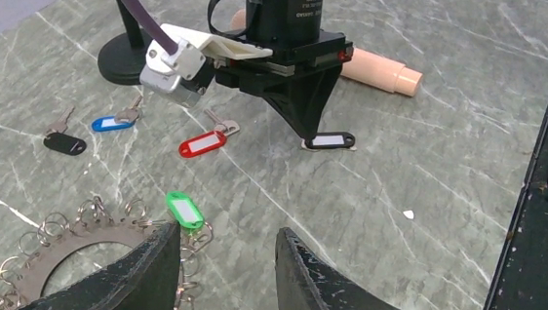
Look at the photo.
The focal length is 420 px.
### how far away is point (246, 231) from the camera in this shot
(in cm) Tell me briefly.
From the viewpoint of this photo, point (246, 231) is 35.2 centimetres away.

### Please identify which of point (225, 122) and point (174, 69) is nearest the camera. Tell me briefly.
Between point (225, 122) and point (174, 69), the one that comes first in depth is point (174, 69).

### If you stretched a string from point (266, 177) straight to point (174, 69), how long would it be? (in cm) Tell me briefly.
The distance from point (266, 177) to point (174, 69) is 16.2 centimetres.

### what is distance between point (246, 231) and point (414, 281)
(in cm) Tell me briefly.
The distance of point (246, 231) from point (414, 281) is about 13.7 centimetres.

### Point (414, 203) closer than 80 centimetres to the lens?
Yes

### Point (379, 87) and point (414, 281): which one is nearer to the camera? Tell me briefly.
Between point (414, 281) and point (379, 87), the nearer to the camera turns out to be point (414, 281).

### How far is it from point (414, 203) over to point (225, 122)? (in cm) Tell me briefly.
Going straight from point (414, 203) to point (225, 122) covers 20.5 centimetres.

